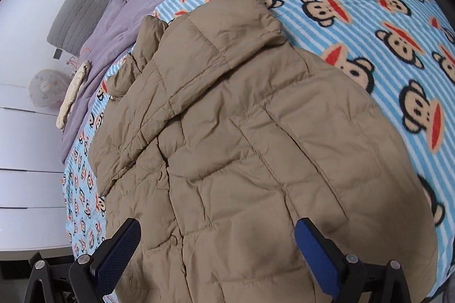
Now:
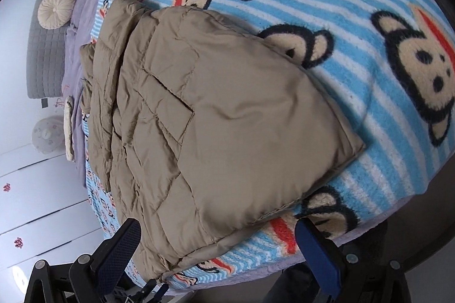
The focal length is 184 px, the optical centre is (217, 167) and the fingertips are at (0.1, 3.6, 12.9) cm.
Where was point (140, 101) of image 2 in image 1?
[245, 146]
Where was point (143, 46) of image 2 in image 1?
[278, 83]
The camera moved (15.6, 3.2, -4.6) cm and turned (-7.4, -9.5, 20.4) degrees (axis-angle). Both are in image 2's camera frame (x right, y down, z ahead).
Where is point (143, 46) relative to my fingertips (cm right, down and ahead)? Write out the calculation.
Match in image 1: (278, 83)
Lens distortion: too large to triangulate
Depth ≈ 19.8 cm
Right of the camera ≈ -10.1 cm
Down from the camera ≈ -16.8 cm
Offset = (right, down, depth) - fingertips = (-10.1, -16.8, 19.8) - (0.1, 3.6, 12.9) = (-10.2, -20.4, 6.9) cm
Between the fingers? no
